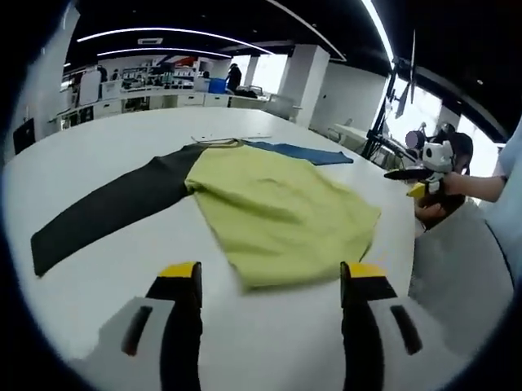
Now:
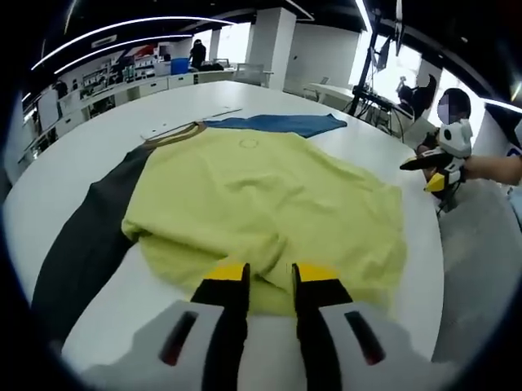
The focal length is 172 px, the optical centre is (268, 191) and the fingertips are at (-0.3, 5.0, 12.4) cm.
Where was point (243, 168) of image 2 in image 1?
[268, 173]
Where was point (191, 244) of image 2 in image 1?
[231, 201]
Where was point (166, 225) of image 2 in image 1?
[220, 186]
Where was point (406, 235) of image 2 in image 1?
[376, 235]
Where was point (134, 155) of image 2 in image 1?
[191, 148]
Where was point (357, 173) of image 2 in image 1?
[347, 191]
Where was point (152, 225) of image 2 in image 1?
[210, 185]
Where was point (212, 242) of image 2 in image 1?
[252, 200]
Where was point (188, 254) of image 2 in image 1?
[228, 206]
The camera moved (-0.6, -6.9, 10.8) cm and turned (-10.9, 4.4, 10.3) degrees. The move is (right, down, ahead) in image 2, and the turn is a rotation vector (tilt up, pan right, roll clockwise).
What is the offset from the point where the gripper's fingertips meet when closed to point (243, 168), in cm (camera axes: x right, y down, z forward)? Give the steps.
In image 1: (268, 173)
Lens distortion: small
Corrected for the turn = (268, 173) rotated by (10.9, -4.4, -10.3) degrees = (248, 140)
Shift in y = 140 − 168 = -28 px
Pixels from centre = 140 − 191 = -51 px
Depth = (focal length × move down − pixels from centre × move ahead) ÷ shift = (172 × (-6.9) − (-51) × 10.8) ÷ (-28) = (-1186.8 − (-550.8)) ÷ (-28) = -636 ÷ (-28) = 22.7 cm
Right of the camera ≈ -3.4 cm
Down from the camera ≈ -3.2 cm
From the fingertips = (right, down, depth) − fingertips = (-3.4, -3.2, 22.7) − (-0.3, 5.0, 12.4) = (-3.1, -8.2, 10.3) cm
Would closing now pinch that exact spot? no
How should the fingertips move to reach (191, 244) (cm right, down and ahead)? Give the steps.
In image 1: (231, 201)
Lens distortion: too large to triangulate
Estimated depth ≈ 13.6 cm
Right of the camera ≈ -6.9 cm
Down from the camera ≈ 4.7 cm
From the fingertips = (right, down, depth) − fingertips = (-6.9, 4.7, 13.6) − (-0.3, 5.0, 12.4) = (-6.6, -0.3, 1.2) cm
Would closing now pinch that exact spot? no
